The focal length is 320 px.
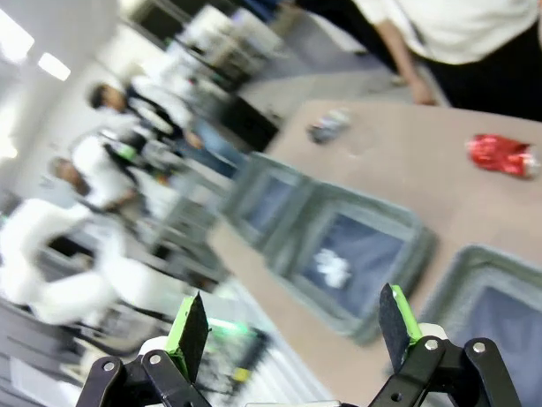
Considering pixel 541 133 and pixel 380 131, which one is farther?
pixel 380 131

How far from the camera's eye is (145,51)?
5.618 metres

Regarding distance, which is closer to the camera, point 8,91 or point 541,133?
point 541,133

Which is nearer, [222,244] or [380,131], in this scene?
[380,131]

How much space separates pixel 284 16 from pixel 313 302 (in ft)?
17.954

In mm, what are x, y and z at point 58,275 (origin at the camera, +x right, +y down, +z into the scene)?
(-3435, 1124, 4355)

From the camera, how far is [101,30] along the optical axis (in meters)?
4.440

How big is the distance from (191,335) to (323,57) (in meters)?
3.758

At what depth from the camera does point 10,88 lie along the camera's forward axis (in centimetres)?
248.9

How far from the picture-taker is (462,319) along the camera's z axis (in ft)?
1.266

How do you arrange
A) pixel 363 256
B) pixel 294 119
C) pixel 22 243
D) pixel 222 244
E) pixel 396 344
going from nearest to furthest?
pixel 396 344
pixel 363 256
pixel 22 243
pixel 222 244
pixel 294 119

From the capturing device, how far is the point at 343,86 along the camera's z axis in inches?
108.69

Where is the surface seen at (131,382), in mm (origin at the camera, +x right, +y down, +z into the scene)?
(-45, 58, 87)

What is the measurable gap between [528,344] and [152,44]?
270.94 inches

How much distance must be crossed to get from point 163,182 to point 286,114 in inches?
62.11

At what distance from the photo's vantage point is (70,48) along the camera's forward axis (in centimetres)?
365.2

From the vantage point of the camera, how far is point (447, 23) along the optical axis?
1.672 ft

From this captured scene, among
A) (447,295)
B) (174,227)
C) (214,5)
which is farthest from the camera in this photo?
(214,5)

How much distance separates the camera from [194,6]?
18.165 ft

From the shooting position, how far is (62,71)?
403.3cm

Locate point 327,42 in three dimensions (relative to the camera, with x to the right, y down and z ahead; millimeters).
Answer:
(675, -1962, 3582)

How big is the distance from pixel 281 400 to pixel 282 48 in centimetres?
497.2

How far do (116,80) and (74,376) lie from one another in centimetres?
532.6
